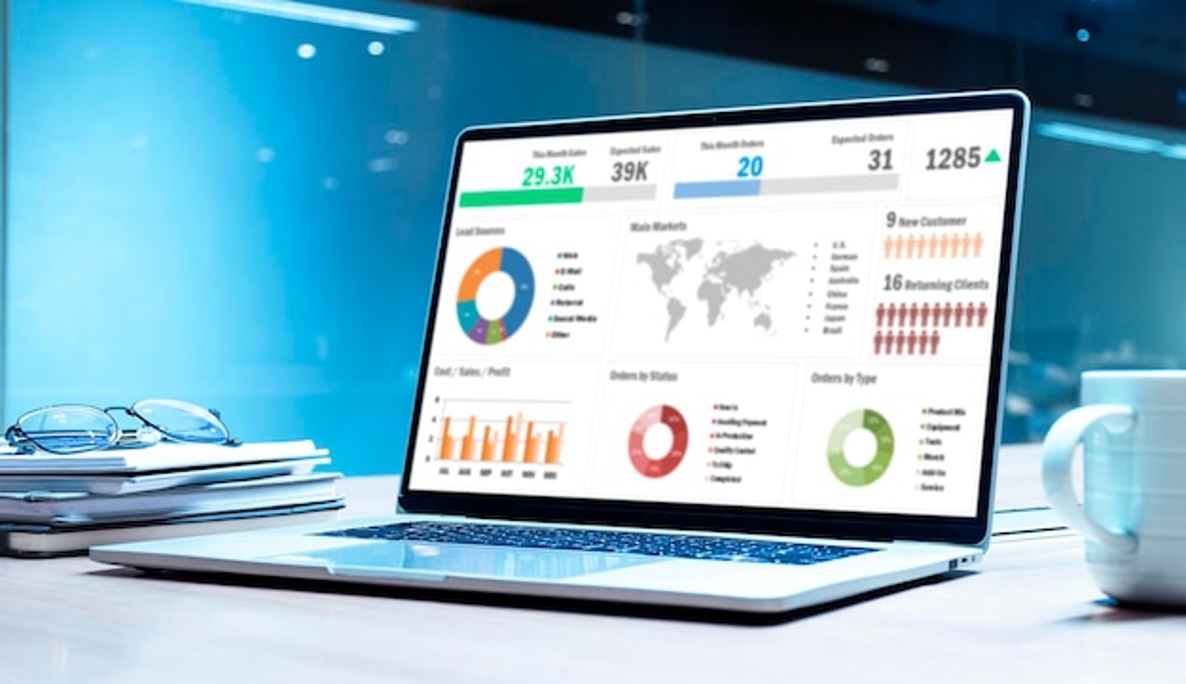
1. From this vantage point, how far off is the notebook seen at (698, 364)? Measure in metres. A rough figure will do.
It's roughly 1.3 metres from the lens.
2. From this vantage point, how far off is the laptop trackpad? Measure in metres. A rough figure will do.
It's roughly 1.2 metres from the lens.
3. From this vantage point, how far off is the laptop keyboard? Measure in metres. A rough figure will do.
It's roughly 1.2 metres from the lens.
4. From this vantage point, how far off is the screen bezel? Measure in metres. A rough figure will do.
It's roughly 1.3 metres from the lens.
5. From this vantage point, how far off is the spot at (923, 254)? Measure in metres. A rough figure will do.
It's roughly 1.3 metres from the lens.
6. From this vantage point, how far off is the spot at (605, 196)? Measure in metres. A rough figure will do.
It's roughly 1.4 metres from the lens.
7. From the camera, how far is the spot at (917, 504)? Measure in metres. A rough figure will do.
Around 1.2 metres.
